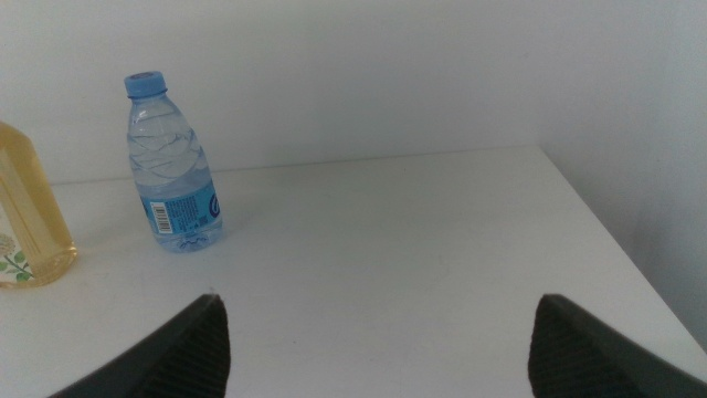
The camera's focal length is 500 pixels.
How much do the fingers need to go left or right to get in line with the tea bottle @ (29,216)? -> left by 286 millimetres
